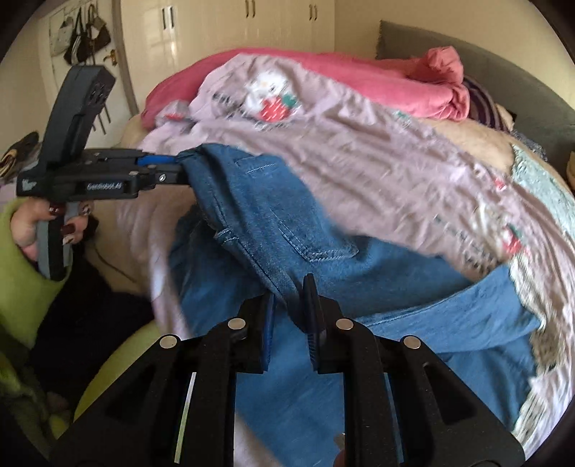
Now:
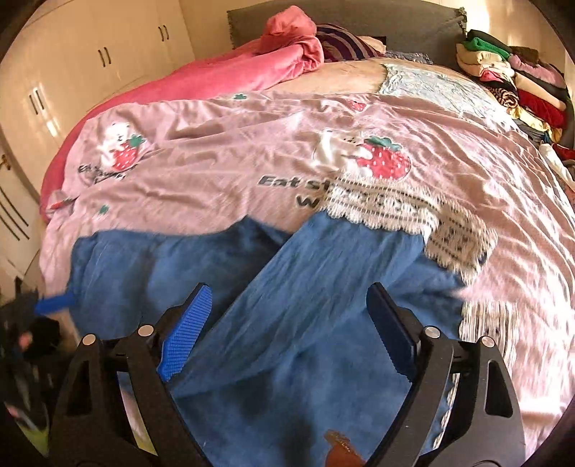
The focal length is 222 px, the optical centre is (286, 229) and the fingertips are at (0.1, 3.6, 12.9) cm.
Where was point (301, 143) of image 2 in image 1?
[464, 199]
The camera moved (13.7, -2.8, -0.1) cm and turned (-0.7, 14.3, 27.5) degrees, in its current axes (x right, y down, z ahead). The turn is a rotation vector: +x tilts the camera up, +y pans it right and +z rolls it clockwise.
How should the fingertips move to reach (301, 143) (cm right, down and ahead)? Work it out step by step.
In image 1: (464, 199)
Lens distortion: too large to triangulate
Depth ≈ 33.4 cm
Right of the camera ≈ 2.3 cm
Down from the camera ≈ -13.7 cm
Offset = (right, down, depth) − fingertips = (2.3, -13.7, 33.4) − (0.1, 3.6, 12.9) = (2.2, -17.3, 20.5) cm
Is that point where the fingertips would close? no
